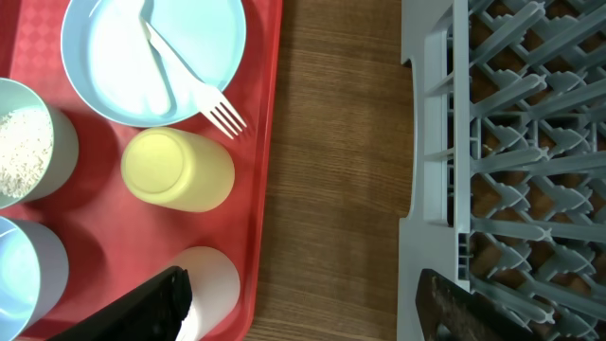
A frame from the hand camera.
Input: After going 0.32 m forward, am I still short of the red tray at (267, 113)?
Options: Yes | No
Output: No
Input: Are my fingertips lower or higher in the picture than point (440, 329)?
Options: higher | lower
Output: higher
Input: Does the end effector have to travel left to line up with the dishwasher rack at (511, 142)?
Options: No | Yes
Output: No
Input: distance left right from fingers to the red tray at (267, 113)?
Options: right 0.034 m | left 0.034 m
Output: left 0.034 m
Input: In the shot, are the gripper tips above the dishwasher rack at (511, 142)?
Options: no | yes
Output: no
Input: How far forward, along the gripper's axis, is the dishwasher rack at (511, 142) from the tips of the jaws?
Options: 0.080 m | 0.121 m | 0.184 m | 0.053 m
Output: 0.184 m
